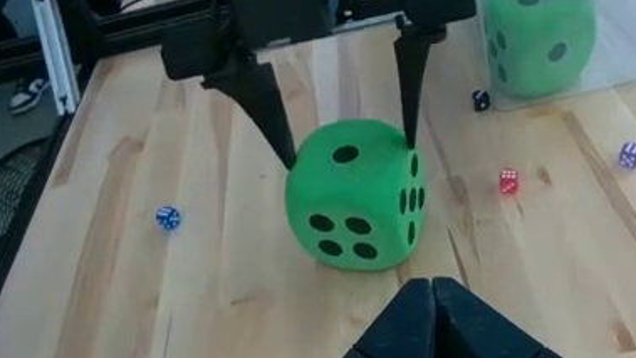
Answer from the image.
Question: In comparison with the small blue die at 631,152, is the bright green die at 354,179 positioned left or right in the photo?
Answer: left

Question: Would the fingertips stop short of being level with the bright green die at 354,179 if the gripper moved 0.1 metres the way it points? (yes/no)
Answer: yes

